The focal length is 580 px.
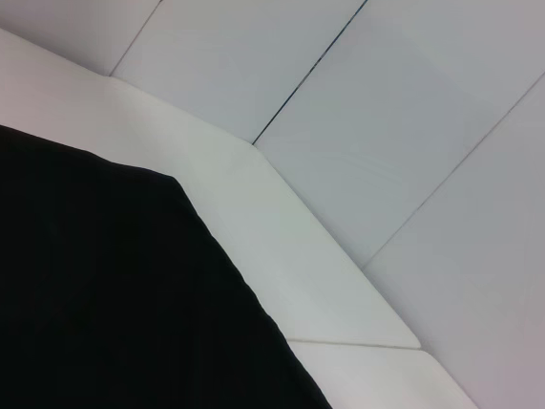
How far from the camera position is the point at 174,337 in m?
0.516

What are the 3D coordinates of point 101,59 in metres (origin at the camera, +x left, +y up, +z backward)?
(0.279, 0.237, -0.957)

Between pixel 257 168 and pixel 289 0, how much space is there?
0.320 m

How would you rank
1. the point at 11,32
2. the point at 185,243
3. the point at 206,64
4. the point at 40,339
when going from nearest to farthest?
the point at 40,339
the point at 185,243
the point at 11,32
the point at 206,64

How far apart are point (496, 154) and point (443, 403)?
41.2 centimetres

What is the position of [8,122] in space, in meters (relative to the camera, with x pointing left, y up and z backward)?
(0.282, 0.087, -0.626)

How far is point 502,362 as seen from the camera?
3.005 feet

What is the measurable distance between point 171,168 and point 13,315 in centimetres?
45.1

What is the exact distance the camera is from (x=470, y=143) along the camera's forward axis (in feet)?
3.291

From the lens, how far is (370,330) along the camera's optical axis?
34.51 inches

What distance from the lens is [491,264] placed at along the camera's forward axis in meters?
0.952

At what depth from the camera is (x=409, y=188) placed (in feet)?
3.485

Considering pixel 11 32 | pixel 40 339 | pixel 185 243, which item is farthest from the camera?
pixel 11 32

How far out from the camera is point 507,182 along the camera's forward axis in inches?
37.63

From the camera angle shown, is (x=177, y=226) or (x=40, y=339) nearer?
(x=40, y=339)

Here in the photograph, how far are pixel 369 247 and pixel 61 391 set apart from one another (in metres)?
0.783

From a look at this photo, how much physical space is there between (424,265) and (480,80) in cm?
33.2

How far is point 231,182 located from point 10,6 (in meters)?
0.413

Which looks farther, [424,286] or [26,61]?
[424,286]

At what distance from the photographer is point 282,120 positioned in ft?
4.099

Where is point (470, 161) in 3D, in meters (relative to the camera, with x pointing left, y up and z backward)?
(-0.338, 0.073, -1.000)

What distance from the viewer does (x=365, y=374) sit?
73.4 cm

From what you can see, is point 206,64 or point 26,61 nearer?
point 26,61
